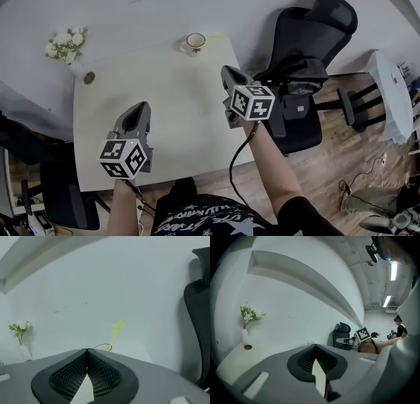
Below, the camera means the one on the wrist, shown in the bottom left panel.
1. Depth reading at the point at (x=101, y=291) (mm)? Tell me briefly.
Approximately 378 mm.
2. Depth reading at the star at (x=118, y=328) (mm)? Tell me briefly.
Approximately 404 mm.
3. Depth reading at the point at (x=158, y=350) (mm)? Tell me briefly.
Approximately 406 mm.
4. Depth reading at the point at (x=40, y=257) (mm)? Tell me briefly.
Approximately 361 mm.
5. Depth reading at the point at (x=142, y=237) (mm)? Tell me briefly.
Approximately 301 mm.
6. Depth reading at the point at (x=60, y=315) (mm)? Tell me briefly.
Approximately 425 mm.
